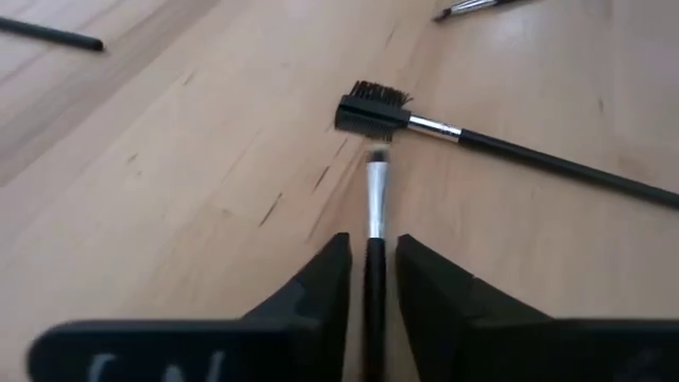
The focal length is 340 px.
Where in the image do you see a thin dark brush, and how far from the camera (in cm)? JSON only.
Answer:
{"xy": [373, 202], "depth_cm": 8.7}

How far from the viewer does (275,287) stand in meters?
0.078

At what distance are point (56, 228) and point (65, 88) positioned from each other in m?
0.048

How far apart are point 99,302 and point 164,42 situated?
9.3cm

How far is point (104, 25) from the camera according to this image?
5.07 inches

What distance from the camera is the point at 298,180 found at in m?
0.092

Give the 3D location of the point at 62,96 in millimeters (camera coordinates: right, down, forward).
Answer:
(-85, -30, 104)

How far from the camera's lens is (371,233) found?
85 millimetres

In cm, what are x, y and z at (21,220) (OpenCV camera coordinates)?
(-8.0, 0.7, 8.5)

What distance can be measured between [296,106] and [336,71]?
1.9 centimetres

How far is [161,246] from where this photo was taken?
0.271 feet

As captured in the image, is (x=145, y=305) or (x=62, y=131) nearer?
(x=145, y=305)

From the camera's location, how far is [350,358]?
0.075 m

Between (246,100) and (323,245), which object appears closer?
(323,245)

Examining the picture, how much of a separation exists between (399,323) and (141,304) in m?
0.059

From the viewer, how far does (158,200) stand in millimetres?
88

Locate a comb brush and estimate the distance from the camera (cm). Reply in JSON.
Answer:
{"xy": [373, 106], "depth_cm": 10.0}

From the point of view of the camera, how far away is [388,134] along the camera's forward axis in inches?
3.92
